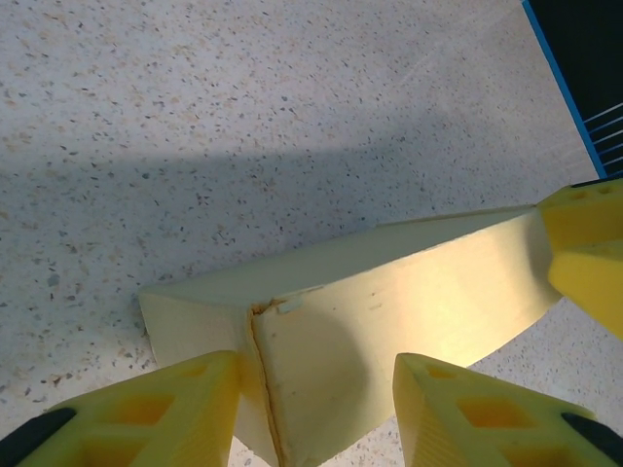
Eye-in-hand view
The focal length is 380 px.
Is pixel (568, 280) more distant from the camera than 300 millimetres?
Nope
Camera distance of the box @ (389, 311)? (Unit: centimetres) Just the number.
11
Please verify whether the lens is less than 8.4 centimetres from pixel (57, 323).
Nope
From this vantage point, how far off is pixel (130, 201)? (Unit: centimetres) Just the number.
18
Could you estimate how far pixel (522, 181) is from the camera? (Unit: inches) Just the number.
16
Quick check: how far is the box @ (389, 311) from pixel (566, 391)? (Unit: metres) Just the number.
0.32
